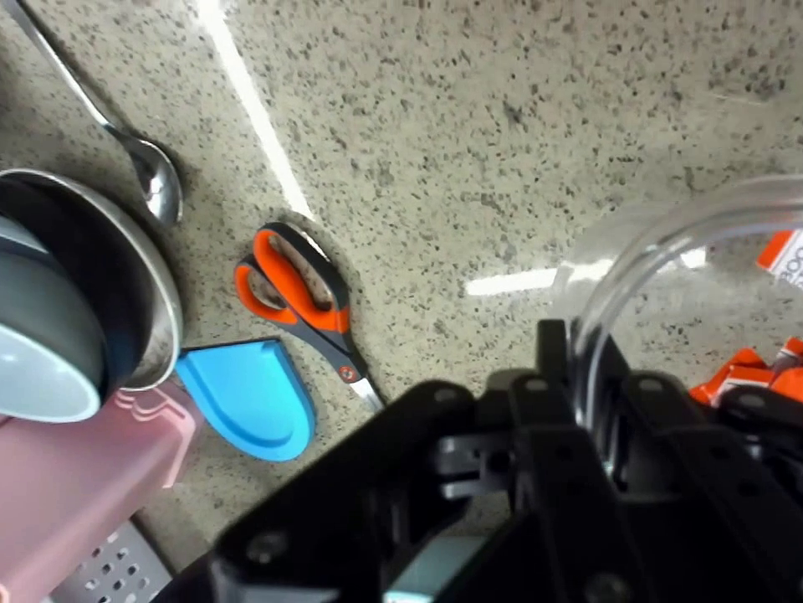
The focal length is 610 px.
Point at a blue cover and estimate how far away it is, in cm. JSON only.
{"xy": [240, 378], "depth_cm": 45.1}
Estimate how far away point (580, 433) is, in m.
0.10
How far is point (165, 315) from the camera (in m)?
0.42
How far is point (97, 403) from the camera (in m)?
0.40
